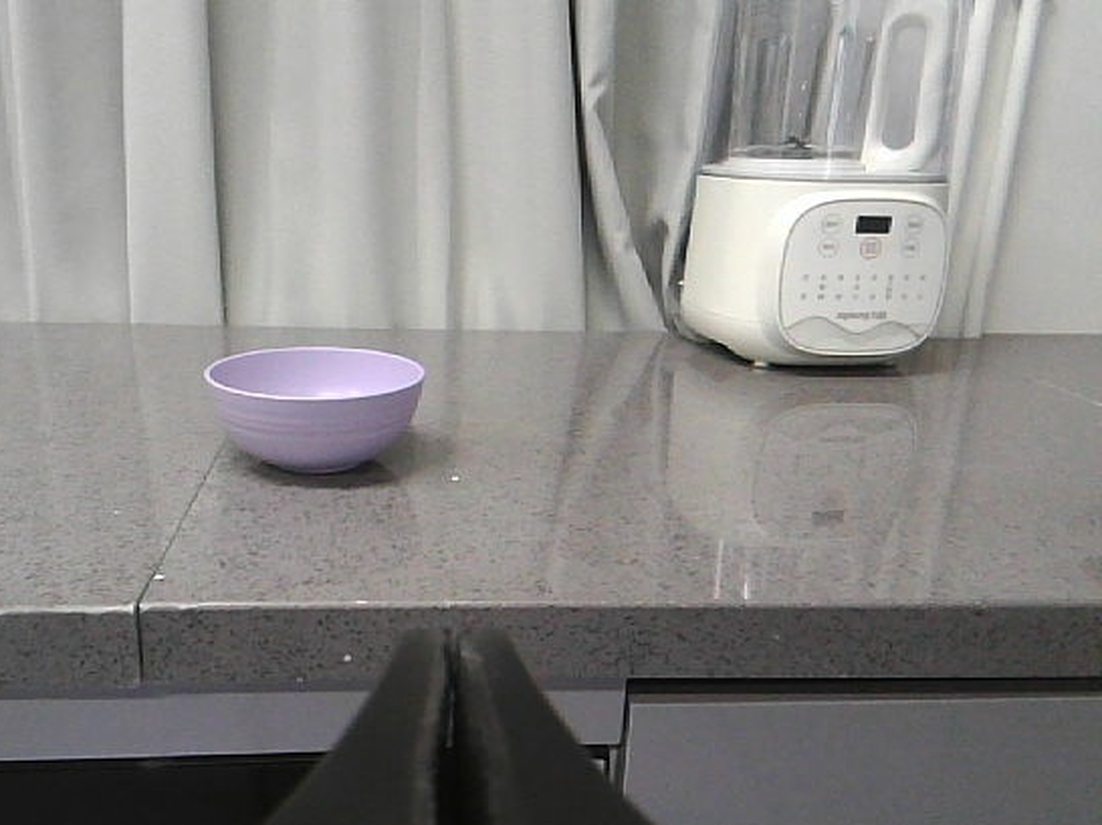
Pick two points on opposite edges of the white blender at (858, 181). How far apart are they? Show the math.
Actual span ~ 20.8 cm
Edge pixels: (703, 169), (945, 189)
Span in pixels = sqrt((945 - 703)**2 + (189 - 169)**2) = 243 px
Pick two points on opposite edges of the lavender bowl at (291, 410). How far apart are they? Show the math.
Actual span ~ 11.6 cm
Edge pixels: (216, 410), (414, 410)
Span in pixels = 414 - 216 = 198 px
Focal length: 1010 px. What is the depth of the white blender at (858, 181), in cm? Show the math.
Distance = focal length * actual span / span in pixels = 1010 * 20.8 / 243 = 86.5 cm
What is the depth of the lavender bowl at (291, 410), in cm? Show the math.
Distance = focal length * actual span / span in pixels = 1010 * 11.6 / 198 = 59.2 cm
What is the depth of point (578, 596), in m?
0.468
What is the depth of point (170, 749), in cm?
48.8
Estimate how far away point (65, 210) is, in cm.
101.4
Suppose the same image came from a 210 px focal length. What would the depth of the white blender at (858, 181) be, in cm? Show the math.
Distance = focal length * actual span / span in pixels = 210 * 20.8 / 243 = 18.0 cm
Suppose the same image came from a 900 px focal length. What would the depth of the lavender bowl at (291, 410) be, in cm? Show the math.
Distance = focal length * actual span / span in pixels = 900 * 11.6 / 198 = 52.7 cm
